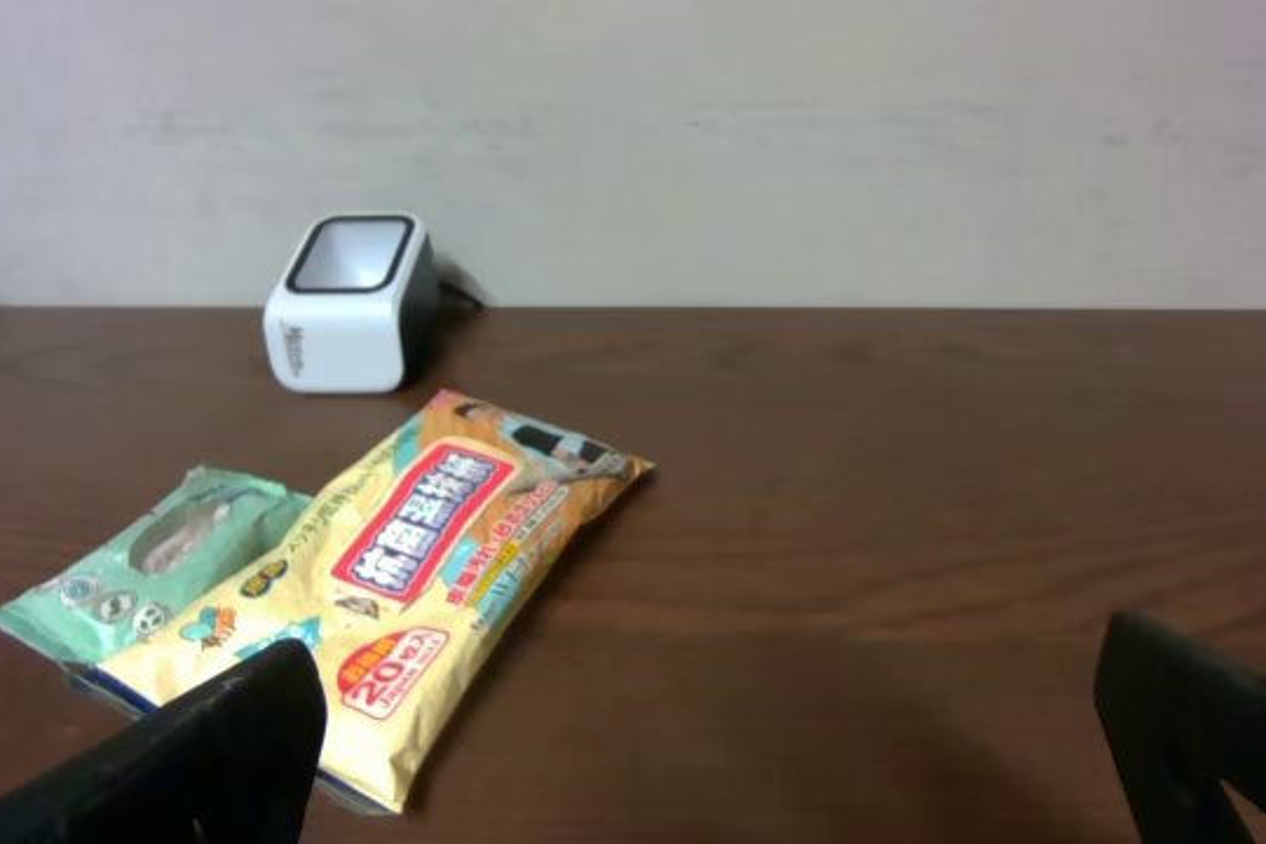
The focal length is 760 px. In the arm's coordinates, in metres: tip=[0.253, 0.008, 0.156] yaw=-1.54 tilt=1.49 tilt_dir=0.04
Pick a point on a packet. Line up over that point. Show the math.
Packet: pixel (226, 514)
Where the gripper would land: below the picture
Gap right in the picture ≈ -0.206 m
Gap up in the picture ≈ 0.198 m
Picture right, in the arm's axes = (cos(yaw), sin(yaw)) = (cos(-1.54), sin(-1.54)) = (0.031, -1.000)
Picture up, in the arm's axes = (-sin(yaw), cos(yaw)) = (1.000, 0.031)
Move = gap right × picture right + gap up × picture up = -0.206 × (0.031, -1.000) + 0.198 × (1.000, 0.031) = (0.192, 0.212) m
Target = tip + move = (0.253, 0.008) + (0.192, 0.212) = (0.445, 0.220) m
Length of the move = √(0.192² + 0.212²) = 0.286 m
Already lined up (within 0.02 m)? 0.286 ≥ 0.02, so no
